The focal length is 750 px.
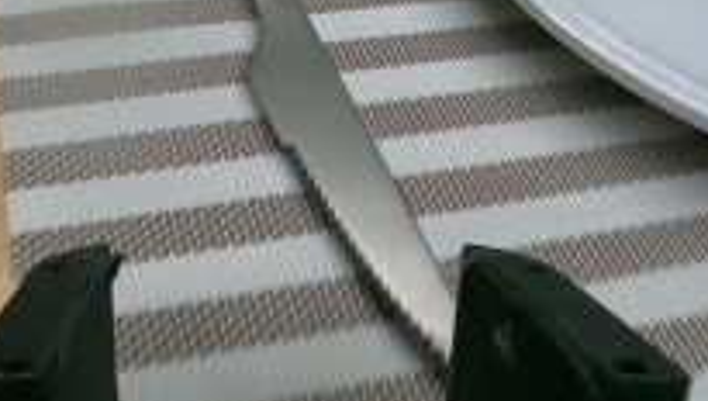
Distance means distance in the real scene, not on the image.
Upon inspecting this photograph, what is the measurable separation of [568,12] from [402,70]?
0.040 metres

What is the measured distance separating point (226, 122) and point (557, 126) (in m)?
0.079

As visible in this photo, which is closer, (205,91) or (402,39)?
(205,91)

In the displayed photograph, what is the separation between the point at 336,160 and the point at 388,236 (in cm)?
2.1

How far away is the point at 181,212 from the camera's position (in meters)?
0.152

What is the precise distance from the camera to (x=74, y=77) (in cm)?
17.0

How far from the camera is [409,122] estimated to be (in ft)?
0.598

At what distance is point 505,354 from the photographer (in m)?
0.091

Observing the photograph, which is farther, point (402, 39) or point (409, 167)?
point (402, 39)

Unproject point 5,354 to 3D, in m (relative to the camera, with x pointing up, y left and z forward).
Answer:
(-0.015, 0.034, 0.068)

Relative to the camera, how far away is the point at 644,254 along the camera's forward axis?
6.79 inches

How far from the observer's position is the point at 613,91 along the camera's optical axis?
0.204 meters

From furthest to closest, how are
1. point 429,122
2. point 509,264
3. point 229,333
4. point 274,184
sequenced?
point 429,122
point 274,184
point 229,333
point 509,264

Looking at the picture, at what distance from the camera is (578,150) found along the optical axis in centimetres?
18.8

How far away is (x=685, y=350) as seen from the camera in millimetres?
158

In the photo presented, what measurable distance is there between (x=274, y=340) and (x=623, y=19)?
0.136 meters

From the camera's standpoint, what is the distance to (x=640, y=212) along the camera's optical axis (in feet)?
0.589

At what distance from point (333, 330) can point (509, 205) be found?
5.3cm

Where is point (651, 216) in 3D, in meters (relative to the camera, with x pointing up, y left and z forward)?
(-0.004, -0.064, 0.180)

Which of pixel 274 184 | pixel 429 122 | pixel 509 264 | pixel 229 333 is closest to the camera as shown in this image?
pixel 509 264

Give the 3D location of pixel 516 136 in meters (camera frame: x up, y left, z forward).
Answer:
(0.014, -0.036, 0.187)

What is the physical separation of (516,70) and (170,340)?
115 mm
